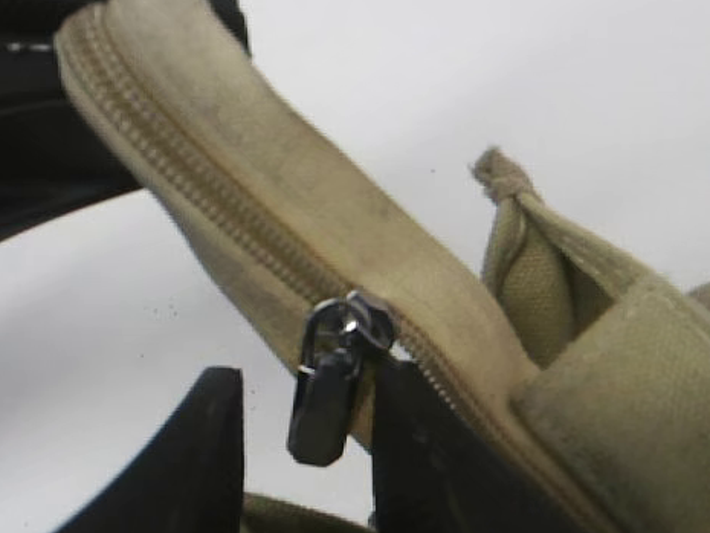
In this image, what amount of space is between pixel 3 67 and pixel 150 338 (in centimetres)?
26.6

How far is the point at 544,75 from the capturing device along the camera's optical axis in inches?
15.08

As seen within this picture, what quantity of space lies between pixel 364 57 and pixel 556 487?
331 millimetres

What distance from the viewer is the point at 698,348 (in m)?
0.123

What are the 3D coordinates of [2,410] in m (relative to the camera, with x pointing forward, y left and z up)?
(0.363, 0.174, -0.071)

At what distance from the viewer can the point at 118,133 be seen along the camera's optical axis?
0.327 feet

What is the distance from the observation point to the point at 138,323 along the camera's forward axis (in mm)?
368

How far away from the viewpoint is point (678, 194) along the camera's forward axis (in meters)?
0.343

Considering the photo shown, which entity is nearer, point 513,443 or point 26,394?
point 513,443

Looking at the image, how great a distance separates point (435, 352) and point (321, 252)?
0.022 meters

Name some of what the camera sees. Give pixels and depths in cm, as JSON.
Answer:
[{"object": "zipper", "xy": [209, 205], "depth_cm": 10.3}]

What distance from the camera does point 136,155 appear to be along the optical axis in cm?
10.0

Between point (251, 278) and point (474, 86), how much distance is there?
12.08 inches

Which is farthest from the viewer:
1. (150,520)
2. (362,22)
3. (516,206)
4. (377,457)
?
(362,22)

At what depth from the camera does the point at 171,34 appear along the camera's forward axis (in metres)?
0.102

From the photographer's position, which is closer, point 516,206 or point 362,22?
point 516,206

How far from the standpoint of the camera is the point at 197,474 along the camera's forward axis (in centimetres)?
8.4

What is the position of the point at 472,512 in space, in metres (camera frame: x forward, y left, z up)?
(0.078, -0.012, -0.025)
